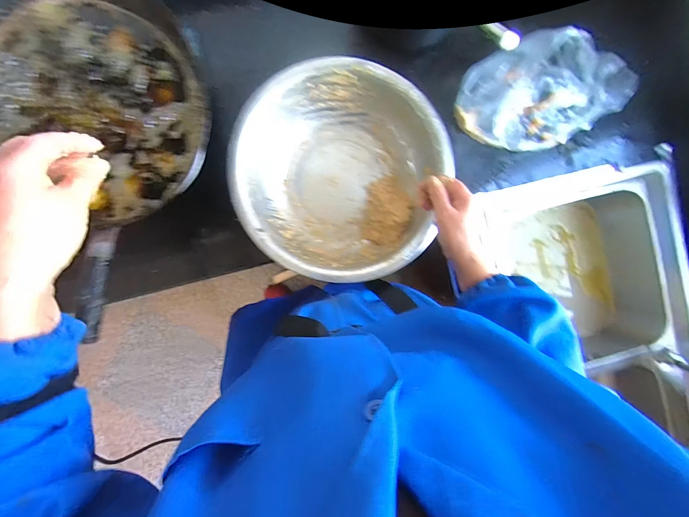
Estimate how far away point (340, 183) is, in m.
0.523
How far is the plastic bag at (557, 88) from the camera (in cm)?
58.8
